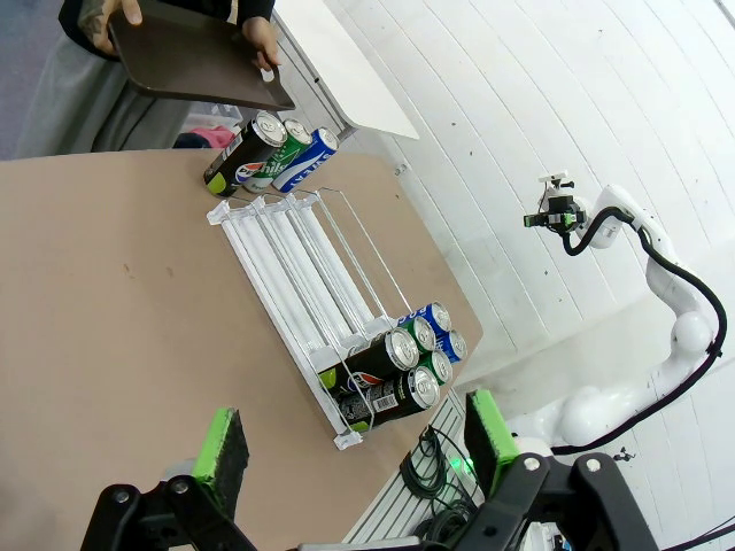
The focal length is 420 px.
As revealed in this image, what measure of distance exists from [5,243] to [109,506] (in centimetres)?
39.1

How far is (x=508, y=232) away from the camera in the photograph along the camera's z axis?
197.9 cm

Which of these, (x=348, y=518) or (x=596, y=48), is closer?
(x=348, y=518)

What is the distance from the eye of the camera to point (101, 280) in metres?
0.390

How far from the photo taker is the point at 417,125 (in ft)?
6.831

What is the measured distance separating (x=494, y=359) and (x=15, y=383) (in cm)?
214.6

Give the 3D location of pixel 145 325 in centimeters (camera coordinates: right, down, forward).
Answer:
(-24.2, 5.0, 41.2)

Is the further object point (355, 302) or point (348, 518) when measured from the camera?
point (355, 302)

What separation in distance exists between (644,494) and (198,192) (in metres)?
2.704

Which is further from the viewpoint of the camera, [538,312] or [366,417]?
[538,312]

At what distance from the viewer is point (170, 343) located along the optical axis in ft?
1.404

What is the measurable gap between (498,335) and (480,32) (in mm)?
1588

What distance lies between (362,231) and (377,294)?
149 millimetres

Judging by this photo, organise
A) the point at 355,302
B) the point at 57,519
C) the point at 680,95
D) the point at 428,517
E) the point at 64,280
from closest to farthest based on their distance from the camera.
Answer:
the point at 57,519 → the point at 64,280 → the point at 355,302 → the point at 428,517 → the point at 680,95

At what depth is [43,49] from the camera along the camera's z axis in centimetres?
130.5

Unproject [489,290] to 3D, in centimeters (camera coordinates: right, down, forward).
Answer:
(63.9, 5.5, 208.6)

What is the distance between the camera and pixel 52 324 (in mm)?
326

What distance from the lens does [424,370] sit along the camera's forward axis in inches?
20.50

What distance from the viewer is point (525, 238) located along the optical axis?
1.944 m

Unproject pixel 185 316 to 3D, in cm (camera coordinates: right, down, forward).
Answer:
(-21.2, 4.2, 45.9)

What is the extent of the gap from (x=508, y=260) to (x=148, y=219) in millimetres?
1822

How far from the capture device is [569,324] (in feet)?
6.259

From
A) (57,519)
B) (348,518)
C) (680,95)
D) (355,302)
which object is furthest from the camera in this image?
(680,95)
